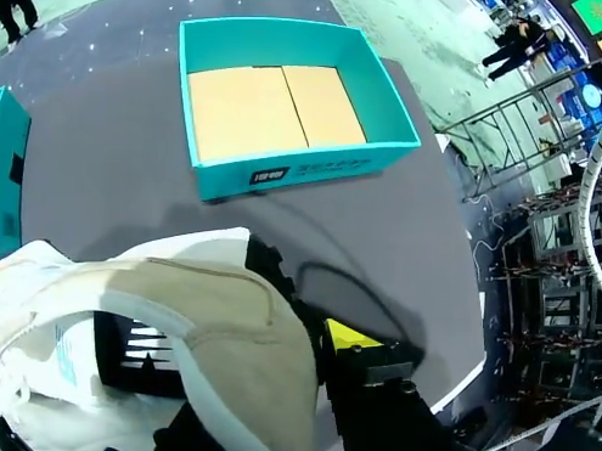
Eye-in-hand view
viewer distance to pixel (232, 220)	42cm
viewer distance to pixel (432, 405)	48cm
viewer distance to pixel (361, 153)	38cm
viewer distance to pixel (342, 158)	38cm
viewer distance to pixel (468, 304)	57cm
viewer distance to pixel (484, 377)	157cm
